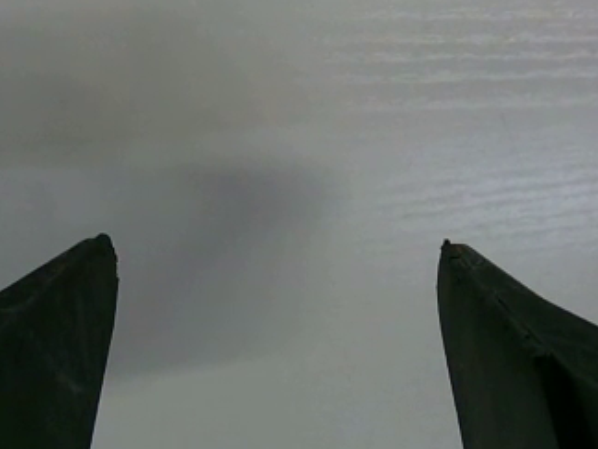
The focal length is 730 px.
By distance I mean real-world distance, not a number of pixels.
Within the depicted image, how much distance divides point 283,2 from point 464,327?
8.9cm

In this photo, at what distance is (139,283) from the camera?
0.636 feet

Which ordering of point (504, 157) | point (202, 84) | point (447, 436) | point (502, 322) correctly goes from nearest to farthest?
point (502, 322), point (202, 84), point (504, 157), point (447, 436)

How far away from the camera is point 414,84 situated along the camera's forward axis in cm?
18.3

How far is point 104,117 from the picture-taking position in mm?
174

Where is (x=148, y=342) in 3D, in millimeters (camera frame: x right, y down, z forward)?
(-41, 32, 202)

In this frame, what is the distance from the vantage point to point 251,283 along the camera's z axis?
199 mm

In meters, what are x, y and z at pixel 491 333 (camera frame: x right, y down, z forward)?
(0.029, 0.016, 0.109)

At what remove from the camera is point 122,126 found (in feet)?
0.576

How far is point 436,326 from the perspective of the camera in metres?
0.215

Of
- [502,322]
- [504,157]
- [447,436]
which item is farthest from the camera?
[447,436]

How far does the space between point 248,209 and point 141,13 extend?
5.6cm

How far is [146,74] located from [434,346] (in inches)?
4.52

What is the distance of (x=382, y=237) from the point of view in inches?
7.86

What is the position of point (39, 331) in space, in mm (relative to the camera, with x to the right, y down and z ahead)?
(-37, 15, 106)

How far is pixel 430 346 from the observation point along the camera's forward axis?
8.57 inches

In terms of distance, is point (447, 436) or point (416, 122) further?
point (447, 436)

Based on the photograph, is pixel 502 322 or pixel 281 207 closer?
pixel 502 322

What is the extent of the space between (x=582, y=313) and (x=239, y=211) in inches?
4.39

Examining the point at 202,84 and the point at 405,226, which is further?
the point at 405,226

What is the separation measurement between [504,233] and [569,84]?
0.148 feet

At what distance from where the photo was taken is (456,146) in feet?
0.630

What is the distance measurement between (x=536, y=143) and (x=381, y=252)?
5.2cm
